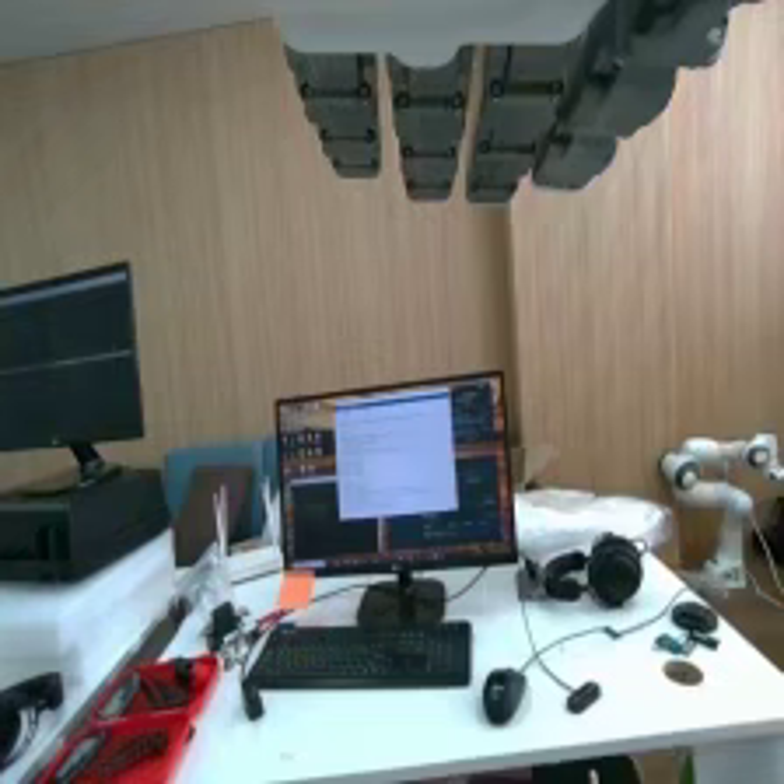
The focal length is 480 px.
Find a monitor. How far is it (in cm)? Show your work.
Pixel: (411, 477)
Edges: (281, 511), (507, 493)
Span in pixels = √((507 - 281)² + (511 - 493)²) = 227 px
Physical span ≈ 52.1 cm
Depth = focal length · physical span / span in pixels = 480 · 52.1 / 227 = 110.2 cm
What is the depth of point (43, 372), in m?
1.21
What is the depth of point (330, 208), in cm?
264.8
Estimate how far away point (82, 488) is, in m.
1.15
